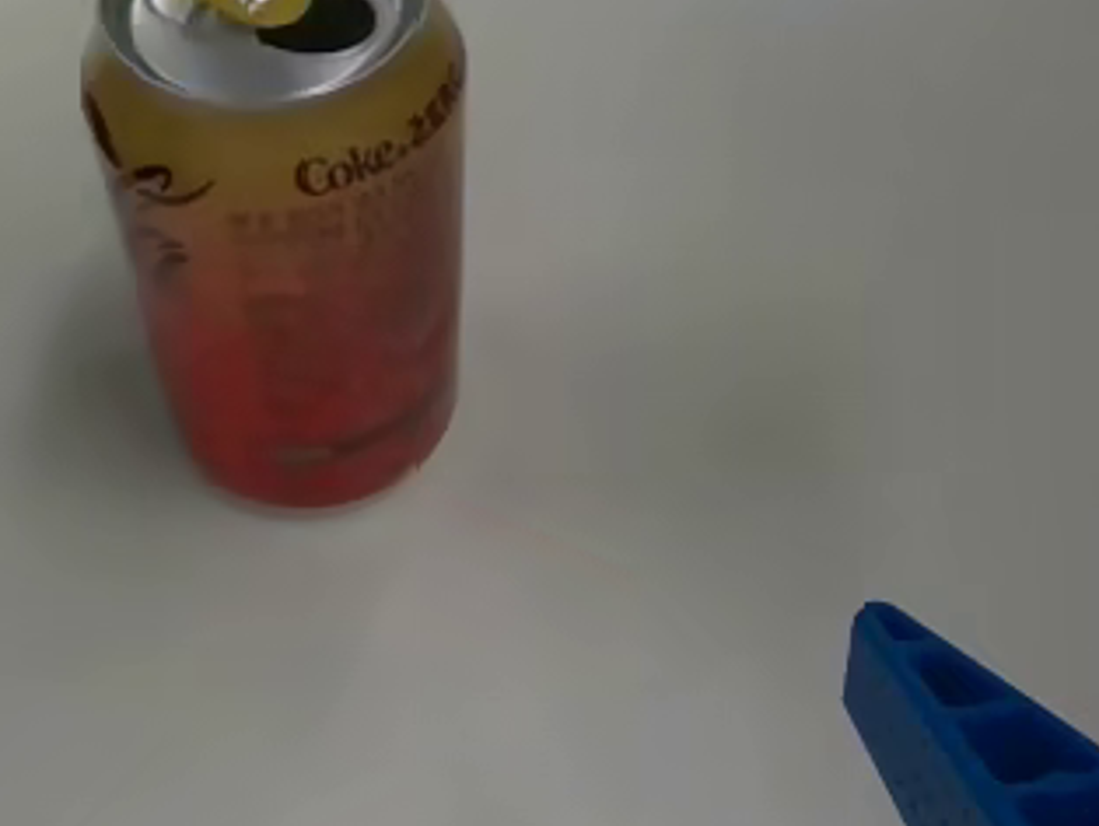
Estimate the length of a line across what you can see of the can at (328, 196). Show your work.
True size ≈ 6.1 cm
Edges: (113, 196), (460, 196)
Size in the image = 460 − 113 = 347 px
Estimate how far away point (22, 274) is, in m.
0.347
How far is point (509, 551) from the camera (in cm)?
29.3
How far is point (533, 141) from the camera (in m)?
0.365
